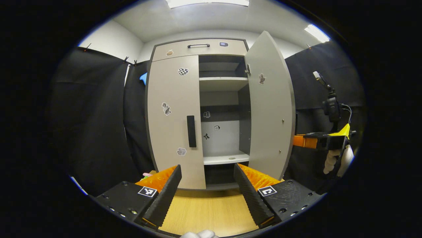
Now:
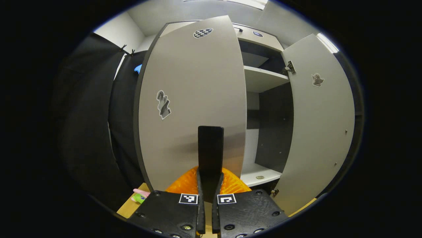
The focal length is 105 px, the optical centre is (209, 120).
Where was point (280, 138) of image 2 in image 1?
[248, 126]
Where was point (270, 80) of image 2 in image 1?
[236, 82]
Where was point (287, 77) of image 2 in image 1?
[246, 78]
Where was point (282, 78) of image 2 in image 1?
[242, 80]
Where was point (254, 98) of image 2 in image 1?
[234, 95]
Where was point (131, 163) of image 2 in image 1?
[144, 153]
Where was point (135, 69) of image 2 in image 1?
[141, 78]
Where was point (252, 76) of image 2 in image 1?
[219, 84]
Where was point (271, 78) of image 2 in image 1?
[233, 83]
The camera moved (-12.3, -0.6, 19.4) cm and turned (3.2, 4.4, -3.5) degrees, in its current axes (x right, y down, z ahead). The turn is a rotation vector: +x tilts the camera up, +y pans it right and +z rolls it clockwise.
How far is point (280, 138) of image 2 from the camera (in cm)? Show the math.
Match in image 1: (248, 126)
Lens distortion: too large to triangulate
Estimated depth ≈ 34.6 cm
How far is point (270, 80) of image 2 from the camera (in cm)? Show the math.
Match in image 1: (236, 82)
Lens distortion: too large to triangulate
Estimated depth ≈ 30.9 cm
